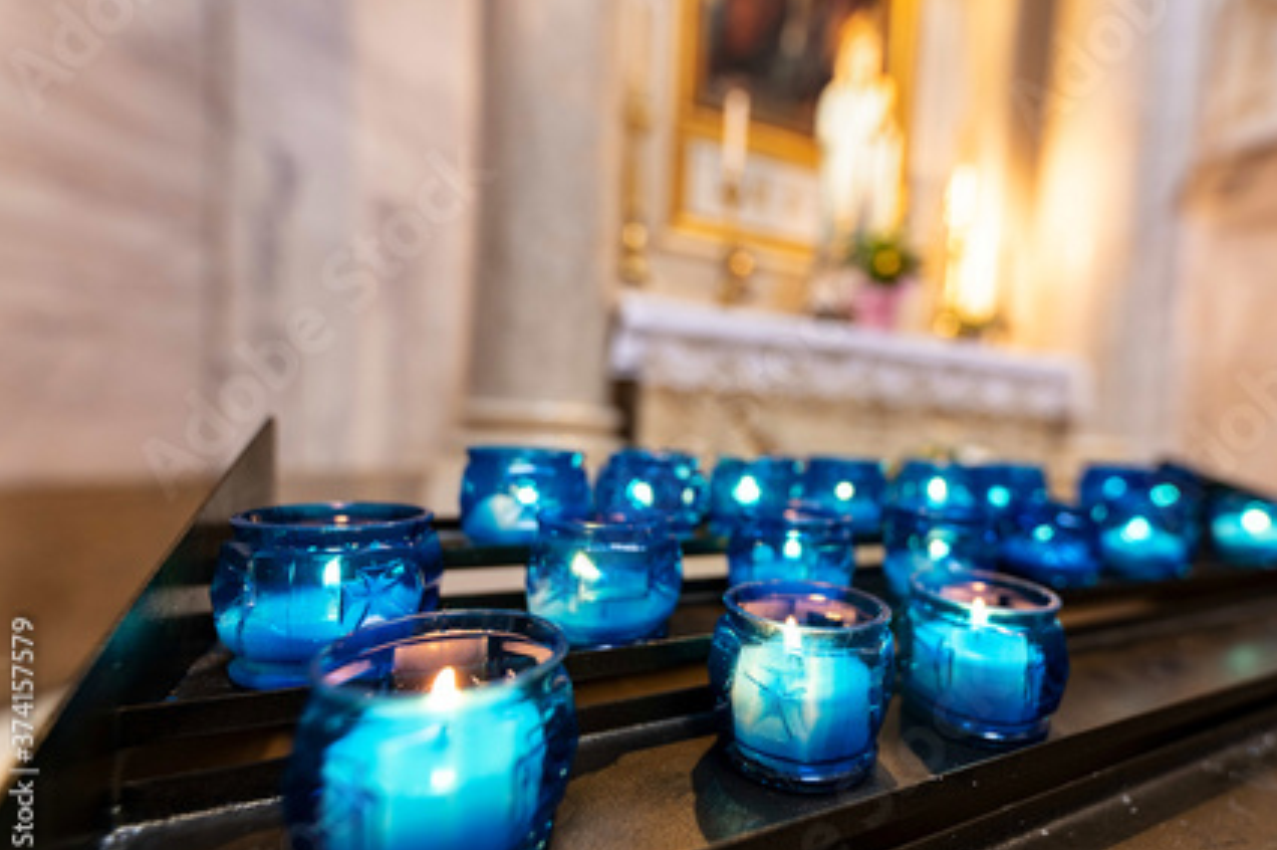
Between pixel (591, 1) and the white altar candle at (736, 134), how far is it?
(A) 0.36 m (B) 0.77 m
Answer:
B
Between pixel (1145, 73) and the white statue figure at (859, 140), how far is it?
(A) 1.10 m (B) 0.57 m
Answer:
A
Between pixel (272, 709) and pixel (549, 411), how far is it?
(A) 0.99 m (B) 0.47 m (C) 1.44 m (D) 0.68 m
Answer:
C
